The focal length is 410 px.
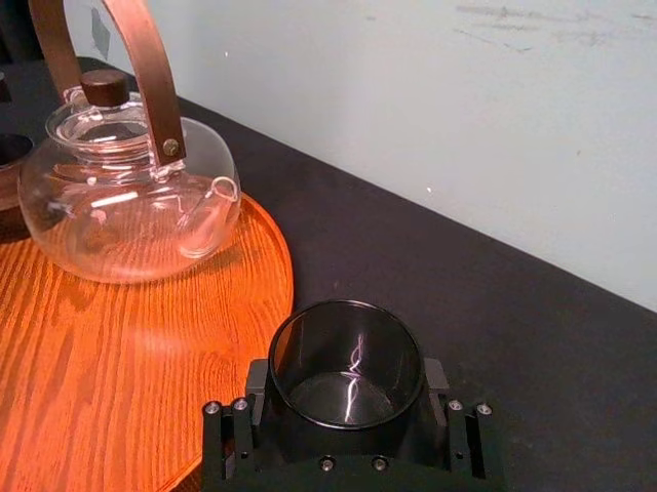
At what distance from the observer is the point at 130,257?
10.01 inches

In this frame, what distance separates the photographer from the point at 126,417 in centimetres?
20.7

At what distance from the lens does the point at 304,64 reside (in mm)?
406

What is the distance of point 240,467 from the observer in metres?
0.14

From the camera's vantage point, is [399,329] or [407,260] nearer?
[399,329]

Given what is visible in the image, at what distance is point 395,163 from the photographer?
0.38 m

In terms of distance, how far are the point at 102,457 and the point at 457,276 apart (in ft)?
0.81

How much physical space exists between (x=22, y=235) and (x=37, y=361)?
132mm

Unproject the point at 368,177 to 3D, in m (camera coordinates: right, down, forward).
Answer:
(0.038, -0.076, 0.415)

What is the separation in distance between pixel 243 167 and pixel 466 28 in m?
0.24

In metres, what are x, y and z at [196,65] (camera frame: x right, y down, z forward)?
(-0.177, -0.247, 0.529)

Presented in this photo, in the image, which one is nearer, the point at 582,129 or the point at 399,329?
the point at 399,329

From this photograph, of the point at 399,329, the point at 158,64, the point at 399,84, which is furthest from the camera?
the point at 399,84

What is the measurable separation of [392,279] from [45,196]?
234 mm

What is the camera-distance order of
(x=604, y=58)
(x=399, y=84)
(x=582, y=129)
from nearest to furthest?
(x=604, y=58) → (x=582, y=129) → (x=399, y=84)

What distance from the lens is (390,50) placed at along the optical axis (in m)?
0.34

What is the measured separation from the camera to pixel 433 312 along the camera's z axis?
0.28m

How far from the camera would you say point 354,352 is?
207 millimetres

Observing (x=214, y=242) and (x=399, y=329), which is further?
(x=214, y=242)

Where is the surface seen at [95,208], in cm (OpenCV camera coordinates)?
(-14.1, -2.6, 24.1)

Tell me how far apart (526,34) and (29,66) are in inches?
30.93

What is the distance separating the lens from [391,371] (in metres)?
0.20

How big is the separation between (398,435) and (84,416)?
0.527 feet
